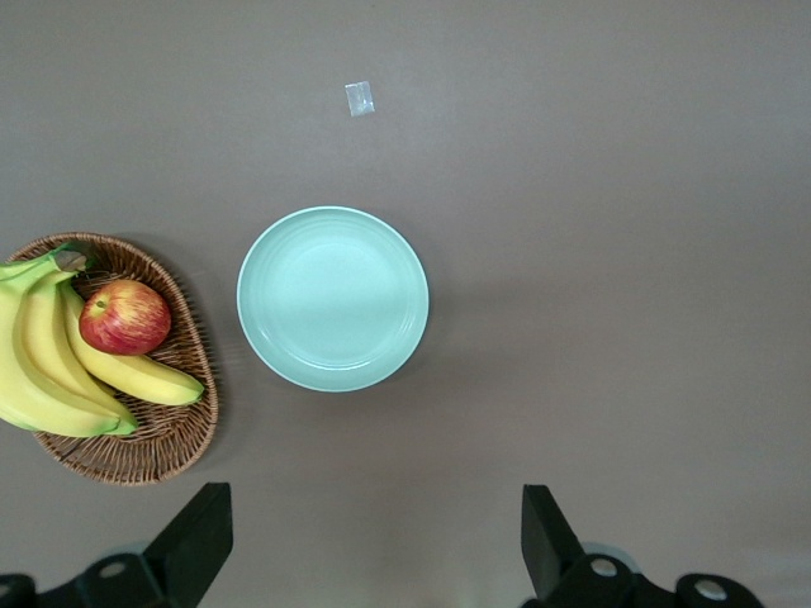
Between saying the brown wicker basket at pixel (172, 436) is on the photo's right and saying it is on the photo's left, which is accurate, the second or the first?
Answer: the second
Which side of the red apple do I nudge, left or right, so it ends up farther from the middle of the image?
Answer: right
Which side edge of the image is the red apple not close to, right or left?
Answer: right
